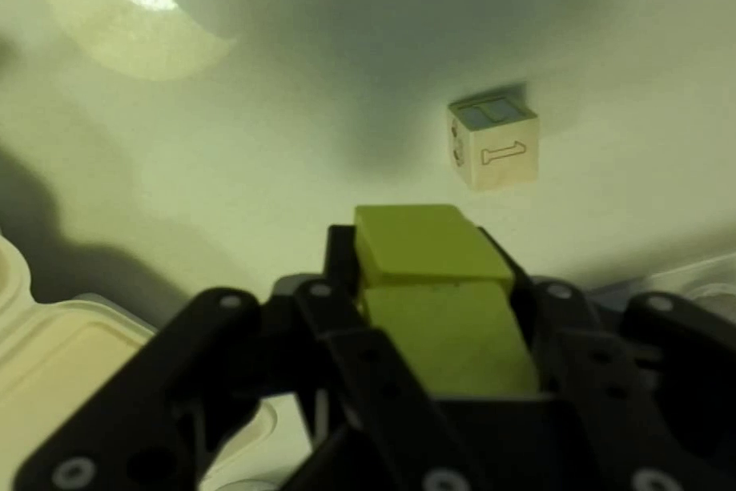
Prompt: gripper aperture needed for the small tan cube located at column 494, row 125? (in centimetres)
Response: 3.6 cm

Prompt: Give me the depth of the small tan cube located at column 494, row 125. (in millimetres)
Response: 243 mm

